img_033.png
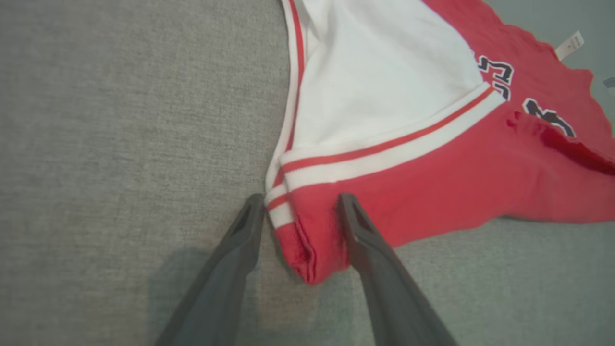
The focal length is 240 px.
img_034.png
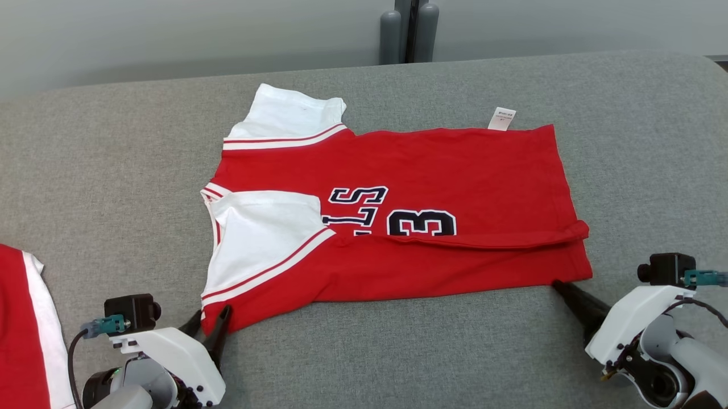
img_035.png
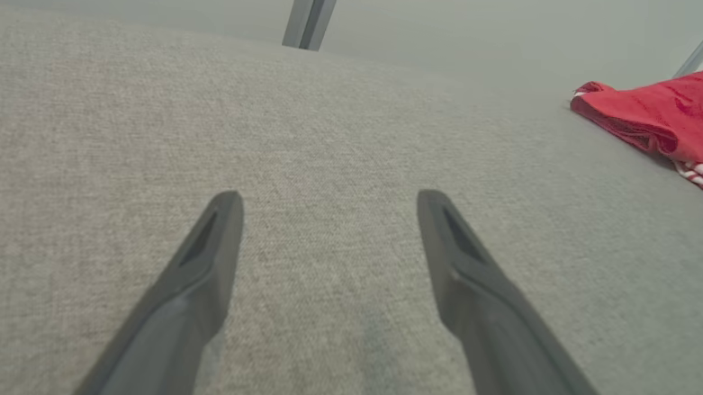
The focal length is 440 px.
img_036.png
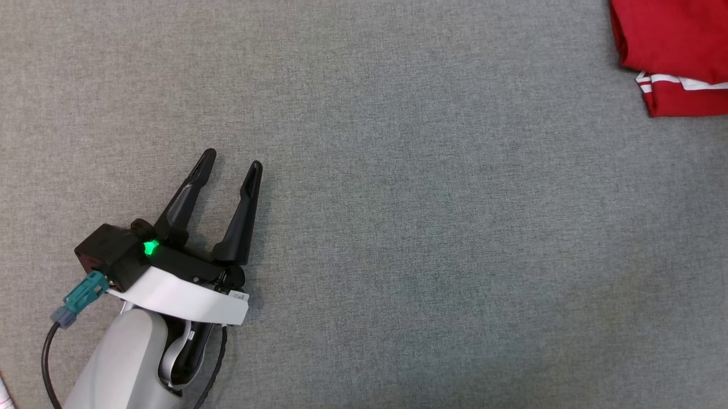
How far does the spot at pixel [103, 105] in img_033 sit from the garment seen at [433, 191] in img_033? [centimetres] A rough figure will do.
Approx. 15 cm
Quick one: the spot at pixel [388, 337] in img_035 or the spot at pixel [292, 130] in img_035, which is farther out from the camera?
The spot at pixel [292, 130] in img_035
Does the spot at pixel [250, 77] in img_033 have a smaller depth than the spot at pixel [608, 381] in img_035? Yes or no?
Yes
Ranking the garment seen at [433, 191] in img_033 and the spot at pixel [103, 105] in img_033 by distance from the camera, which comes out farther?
The garment seen at [433, 191] in img_033
